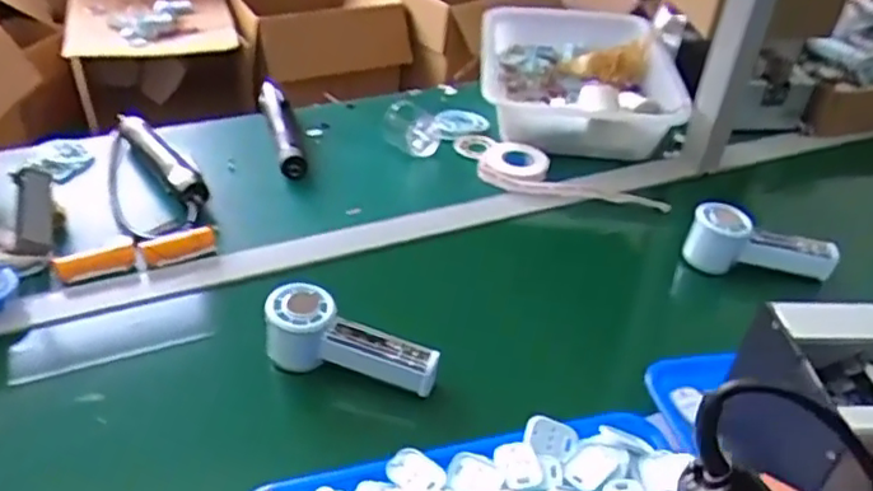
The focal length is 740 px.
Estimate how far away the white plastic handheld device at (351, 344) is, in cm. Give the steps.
Opposite edges: (264, 320), (439, 354)
Physical span across the line of sight ≈ 16.0 cm
Apparent span = √((439 - 264)² + (354 - 320)²) = 178 px
Depth = focal length × physical span / apparent span = 740 × 16.0 / 178 = 66.5 cm
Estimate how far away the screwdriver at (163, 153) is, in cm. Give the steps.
Opposite edges: (124, 114), (205, 202)
Physical span across the line of sight ≈ 14.2 cm
Apparent span = √((205 - 124)² + (202 - 114)²) = 120 px
Depth = focal length × physical span / apparent span = 740 × 14.2 / 120 = 87.6 cm
